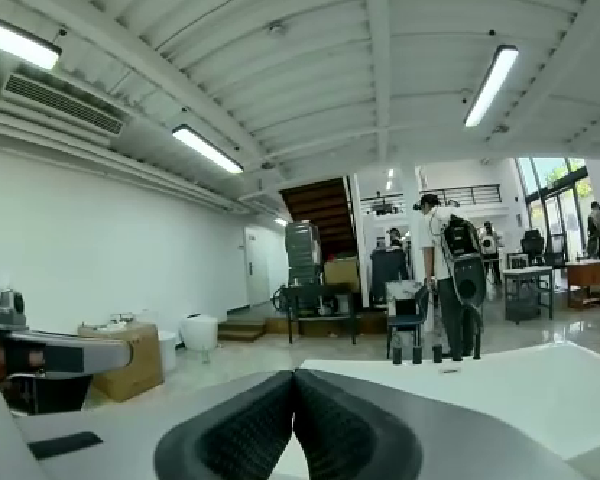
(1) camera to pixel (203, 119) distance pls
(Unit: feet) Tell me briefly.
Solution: Around 6.9ft.
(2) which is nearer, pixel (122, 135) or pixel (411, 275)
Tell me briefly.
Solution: pixel (122, 135)
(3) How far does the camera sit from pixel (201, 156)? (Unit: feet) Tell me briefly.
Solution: 9.1ft from the camera.
